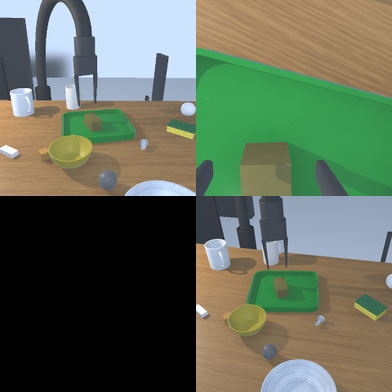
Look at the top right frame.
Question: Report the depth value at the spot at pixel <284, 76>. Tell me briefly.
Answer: Somewhere near 15.7 cm.

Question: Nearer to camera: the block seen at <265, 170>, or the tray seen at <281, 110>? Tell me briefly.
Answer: Looks like the block.

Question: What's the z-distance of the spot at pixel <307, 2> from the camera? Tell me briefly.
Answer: I'd estimate 16.9 cm.

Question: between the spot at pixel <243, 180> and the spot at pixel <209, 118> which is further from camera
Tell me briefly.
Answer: The spot at pixel <209, 118> is further.

